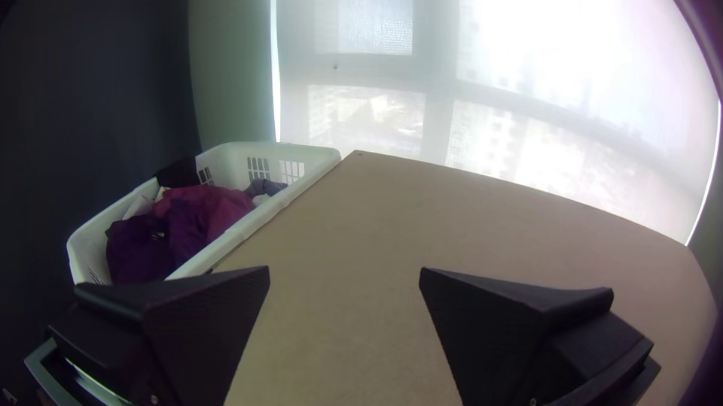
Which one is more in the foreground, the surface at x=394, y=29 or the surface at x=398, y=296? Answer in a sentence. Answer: Of the surface at x=394, y=29 and the surface at x=398, y=296, the shallower in depth is the surface at x=398, y=296.
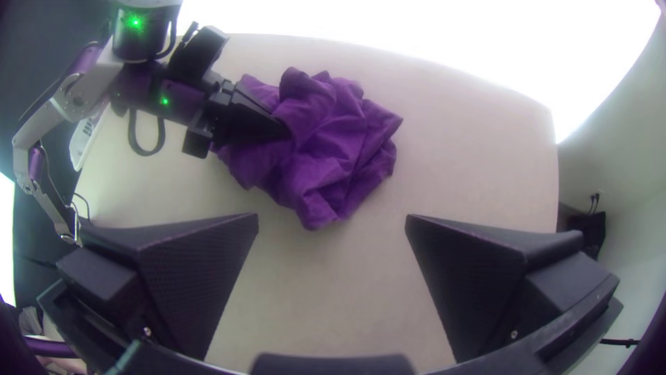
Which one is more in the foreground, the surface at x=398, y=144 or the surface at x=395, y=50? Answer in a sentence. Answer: Of the surface at x=398, y=144 and the surface at x=395, y=50, the shallower in depth is the surface at x=398, y=144.
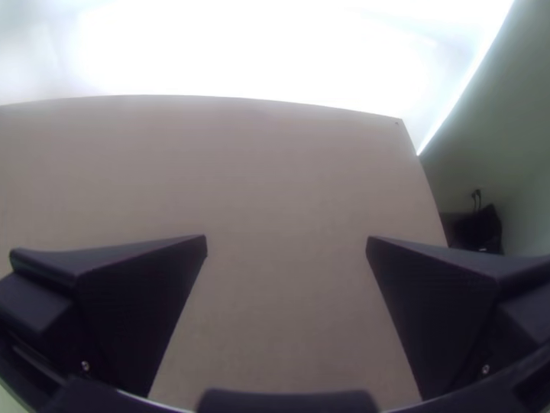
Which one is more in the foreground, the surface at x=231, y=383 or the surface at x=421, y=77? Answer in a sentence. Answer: Of the surface at x=231, y=383 and the surface at x=421, y=77, the shallower in depth is the surface at x=231, y=383.
